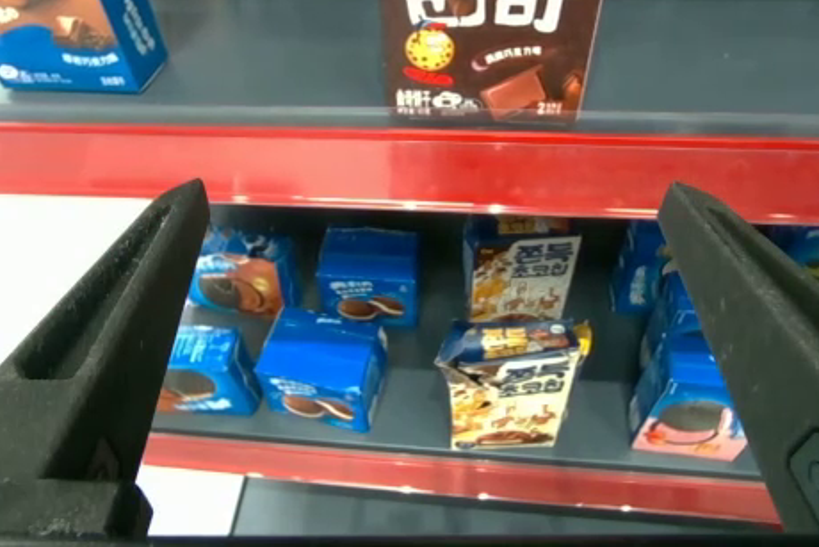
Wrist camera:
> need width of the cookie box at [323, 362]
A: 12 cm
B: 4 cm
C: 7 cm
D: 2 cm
A
